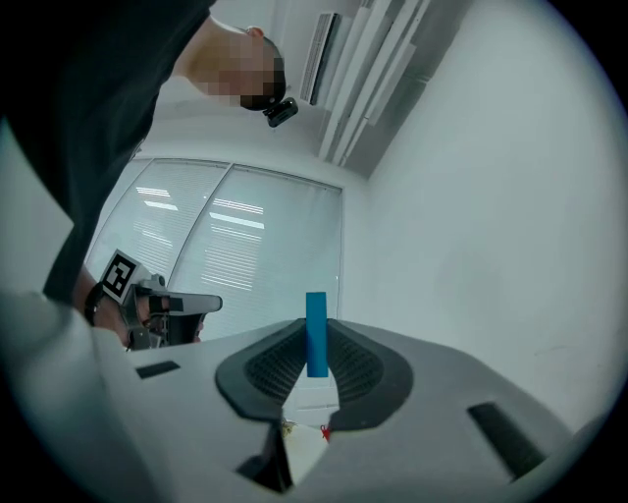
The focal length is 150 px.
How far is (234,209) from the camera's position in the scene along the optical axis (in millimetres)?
1048

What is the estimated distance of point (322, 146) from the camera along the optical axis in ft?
4.465

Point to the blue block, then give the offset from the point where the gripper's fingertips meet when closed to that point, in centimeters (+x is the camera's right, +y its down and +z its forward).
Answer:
(316,331), offset (0.8, 0.8, -0.6)

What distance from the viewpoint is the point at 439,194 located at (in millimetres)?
594

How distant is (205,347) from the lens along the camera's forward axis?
0.180 ft

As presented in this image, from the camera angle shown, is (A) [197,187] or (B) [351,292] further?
(A) [197,187]

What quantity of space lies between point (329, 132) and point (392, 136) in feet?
1.974

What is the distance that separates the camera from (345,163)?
1593 mm

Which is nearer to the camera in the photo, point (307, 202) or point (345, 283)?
point (345, 283)

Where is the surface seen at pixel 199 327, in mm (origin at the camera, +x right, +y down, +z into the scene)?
(-189, 130, 188)

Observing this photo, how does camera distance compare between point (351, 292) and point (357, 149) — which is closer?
point (351, 292)

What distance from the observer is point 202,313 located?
0.607ft

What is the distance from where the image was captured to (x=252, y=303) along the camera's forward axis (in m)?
0.808

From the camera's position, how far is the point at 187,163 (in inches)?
44.76

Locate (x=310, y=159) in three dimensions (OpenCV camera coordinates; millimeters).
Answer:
(-52, -968, 1471)

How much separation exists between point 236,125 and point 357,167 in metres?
1.754

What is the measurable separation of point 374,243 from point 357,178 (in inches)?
32.01

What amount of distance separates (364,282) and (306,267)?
0.417 m
